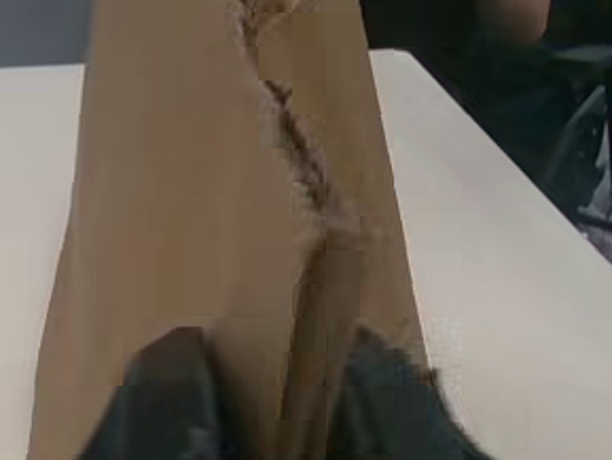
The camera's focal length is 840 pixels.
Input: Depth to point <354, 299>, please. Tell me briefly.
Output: The distance between the lens and point <354, 299> is 7.0 cm.
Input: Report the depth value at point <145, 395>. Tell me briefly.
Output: The z-distance from the camera to point <145, 395> is 7.0 cm.
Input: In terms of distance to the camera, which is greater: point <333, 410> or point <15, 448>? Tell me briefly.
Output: Of point <333, 410> and point <15, 448>, the one with the larger depth is point <15, 448>.
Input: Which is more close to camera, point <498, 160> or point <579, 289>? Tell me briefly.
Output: In the comparison between point <498, 160> and point <579, 289>, the closer to the camera is point <579, 289>.
